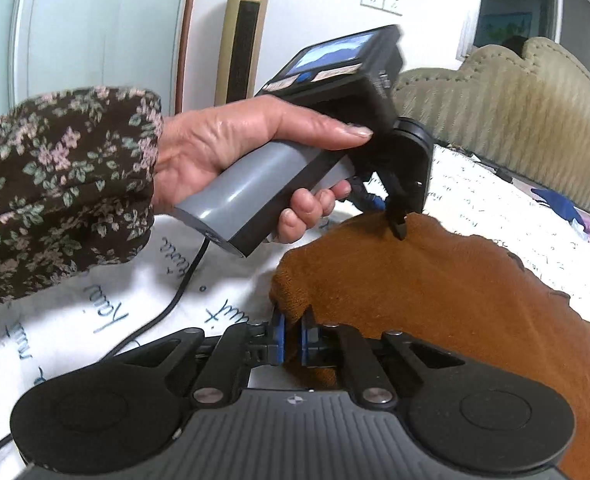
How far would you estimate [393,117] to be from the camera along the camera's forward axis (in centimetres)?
18.3

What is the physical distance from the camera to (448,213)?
391 millimetres

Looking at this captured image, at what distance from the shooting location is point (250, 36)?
75.2 centimetres

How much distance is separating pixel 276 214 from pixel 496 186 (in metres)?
0.613

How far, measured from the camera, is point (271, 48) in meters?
0.961

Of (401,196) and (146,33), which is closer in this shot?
(401,196)

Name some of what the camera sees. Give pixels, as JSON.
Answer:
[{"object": "black cable", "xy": [177, 296]}]

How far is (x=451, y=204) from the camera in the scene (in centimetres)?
41.8

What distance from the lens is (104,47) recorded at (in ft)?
1.674

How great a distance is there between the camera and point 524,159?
1.065 meters

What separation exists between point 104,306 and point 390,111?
0.815ft

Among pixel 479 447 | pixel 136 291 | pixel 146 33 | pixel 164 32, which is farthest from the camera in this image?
pixel 164 32

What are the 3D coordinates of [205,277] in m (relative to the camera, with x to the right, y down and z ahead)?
(-0.072, 0.030, 0.223)

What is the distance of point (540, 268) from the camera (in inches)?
13.47

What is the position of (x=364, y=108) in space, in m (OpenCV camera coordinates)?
(0.046, -0.088, 0.175)

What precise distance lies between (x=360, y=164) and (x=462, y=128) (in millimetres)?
1150

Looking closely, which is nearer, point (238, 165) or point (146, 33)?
point (238, 165)

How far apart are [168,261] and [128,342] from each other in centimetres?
8.0
